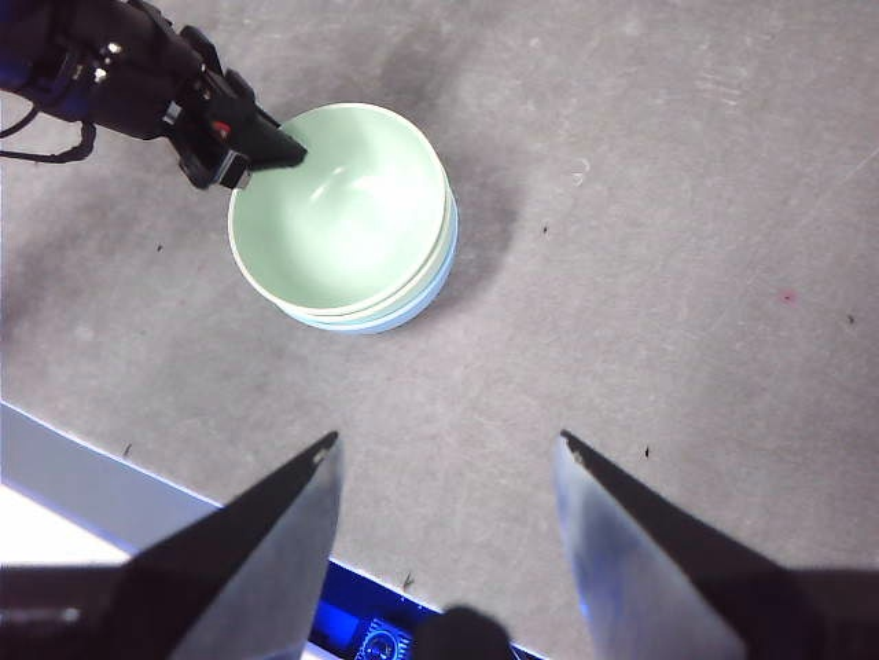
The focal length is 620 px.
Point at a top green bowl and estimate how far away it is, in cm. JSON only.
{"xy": [331, 234], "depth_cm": 43.2}
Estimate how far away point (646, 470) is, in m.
0.37
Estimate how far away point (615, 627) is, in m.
0.10
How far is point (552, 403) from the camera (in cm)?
39.3
